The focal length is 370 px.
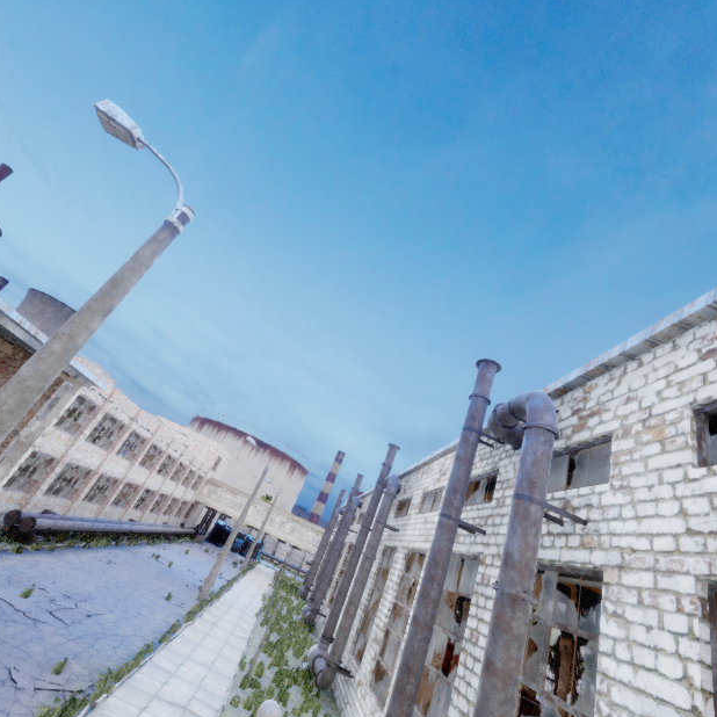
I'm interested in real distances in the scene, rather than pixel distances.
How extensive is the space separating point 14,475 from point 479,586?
3660cm

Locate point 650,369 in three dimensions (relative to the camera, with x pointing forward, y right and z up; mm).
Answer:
(7124, 5583, -224)

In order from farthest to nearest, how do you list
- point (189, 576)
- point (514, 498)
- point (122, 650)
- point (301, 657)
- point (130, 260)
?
point (189, 576) > point (301, 657) > point (122, 650) > point (514, 498) > point (130, 260)

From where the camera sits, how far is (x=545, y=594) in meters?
33.7

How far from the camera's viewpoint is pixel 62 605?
46.2ft

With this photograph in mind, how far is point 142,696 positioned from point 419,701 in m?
8.26

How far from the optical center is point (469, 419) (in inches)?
478

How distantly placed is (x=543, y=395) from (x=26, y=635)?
1644 centimetres

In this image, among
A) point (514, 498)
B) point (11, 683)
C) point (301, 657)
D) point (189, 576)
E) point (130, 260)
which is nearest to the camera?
point (130, 260)

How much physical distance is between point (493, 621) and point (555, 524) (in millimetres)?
2571

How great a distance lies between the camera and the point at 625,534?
240 inches

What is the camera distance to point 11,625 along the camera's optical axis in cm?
1139

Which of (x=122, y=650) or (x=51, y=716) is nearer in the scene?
(x=51, y=716)

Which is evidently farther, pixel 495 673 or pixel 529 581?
pixel 529 581

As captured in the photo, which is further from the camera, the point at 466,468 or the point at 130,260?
the point at 466,468

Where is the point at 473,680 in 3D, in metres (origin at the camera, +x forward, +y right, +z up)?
(8.26, 2.56, -7.16)

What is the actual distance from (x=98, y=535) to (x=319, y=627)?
18.2 m

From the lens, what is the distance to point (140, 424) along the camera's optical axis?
29.0 metres

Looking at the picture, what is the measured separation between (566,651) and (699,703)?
32.9m

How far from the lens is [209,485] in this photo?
5308cm

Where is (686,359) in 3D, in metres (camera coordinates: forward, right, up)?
(6.42, 5.65, -0.02)

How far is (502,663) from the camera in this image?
5.93 metres

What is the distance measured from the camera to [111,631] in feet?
45.9
